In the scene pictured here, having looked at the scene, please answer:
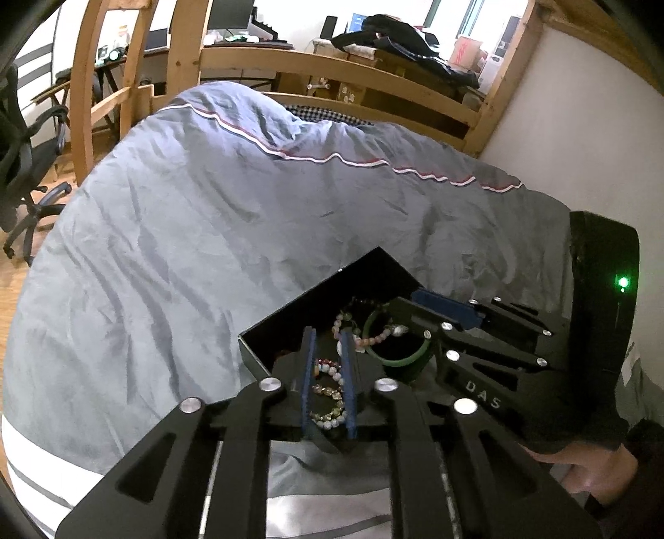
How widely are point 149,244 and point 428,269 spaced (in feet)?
1.149

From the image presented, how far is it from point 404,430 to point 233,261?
0.251 meters

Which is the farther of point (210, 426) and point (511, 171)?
point (511, 171)

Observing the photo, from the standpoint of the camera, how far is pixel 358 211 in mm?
377

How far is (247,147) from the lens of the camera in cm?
37.0

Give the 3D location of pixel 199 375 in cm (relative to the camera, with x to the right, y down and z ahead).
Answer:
(-11.4, 8.7, 19.1)

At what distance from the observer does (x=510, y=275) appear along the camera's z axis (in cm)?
37.1

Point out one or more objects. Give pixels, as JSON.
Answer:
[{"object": "bead bracelet", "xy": [330, 394]}, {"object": "green bangle", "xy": [399, 362]}]

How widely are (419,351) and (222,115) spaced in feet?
1.509

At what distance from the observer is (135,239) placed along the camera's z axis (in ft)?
0.707

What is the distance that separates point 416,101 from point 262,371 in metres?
0.897

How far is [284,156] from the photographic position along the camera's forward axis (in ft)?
1.386

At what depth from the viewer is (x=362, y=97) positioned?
728mm

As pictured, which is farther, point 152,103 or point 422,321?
point 152,103

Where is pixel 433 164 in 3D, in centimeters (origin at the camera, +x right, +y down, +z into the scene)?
(25.2, -27.2, 54.4)

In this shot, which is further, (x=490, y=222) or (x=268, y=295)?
(x=490, y=222)

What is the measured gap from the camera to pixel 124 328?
0.559 ft

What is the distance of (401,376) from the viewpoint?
0.237 meters
